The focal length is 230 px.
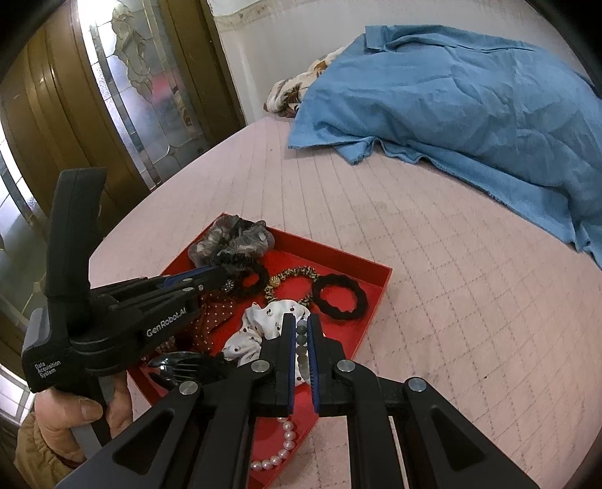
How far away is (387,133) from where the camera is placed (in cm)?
40.8

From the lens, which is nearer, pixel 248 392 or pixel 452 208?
pixel 248 392

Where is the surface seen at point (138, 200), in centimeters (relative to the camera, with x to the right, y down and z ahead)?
(-66.2, -24.6, 77.6)

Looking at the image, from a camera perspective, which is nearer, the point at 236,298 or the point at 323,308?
the point at 323,308

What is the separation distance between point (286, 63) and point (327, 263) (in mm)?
970

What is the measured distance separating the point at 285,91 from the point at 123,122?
63.6 cm

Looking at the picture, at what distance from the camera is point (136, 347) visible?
3.41 inches

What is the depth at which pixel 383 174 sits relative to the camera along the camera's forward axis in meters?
0.377

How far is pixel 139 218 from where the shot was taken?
1.485 ft

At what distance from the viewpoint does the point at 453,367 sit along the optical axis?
0.164m

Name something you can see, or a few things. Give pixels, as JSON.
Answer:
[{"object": "red tray", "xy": [376, 297]}]

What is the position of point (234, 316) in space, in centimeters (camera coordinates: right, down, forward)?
(-6.6, 6.0, 23.4)

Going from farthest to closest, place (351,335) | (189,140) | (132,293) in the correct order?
(189,140)
(351,335)
(132,293)

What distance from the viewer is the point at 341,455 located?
0.136m

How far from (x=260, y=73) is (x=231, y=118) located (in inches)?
10.89

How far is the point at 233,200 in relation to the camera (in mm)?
395

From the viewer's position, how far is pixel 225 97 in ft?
2.884

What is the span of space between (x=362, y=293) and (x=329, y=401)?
17.3 cm
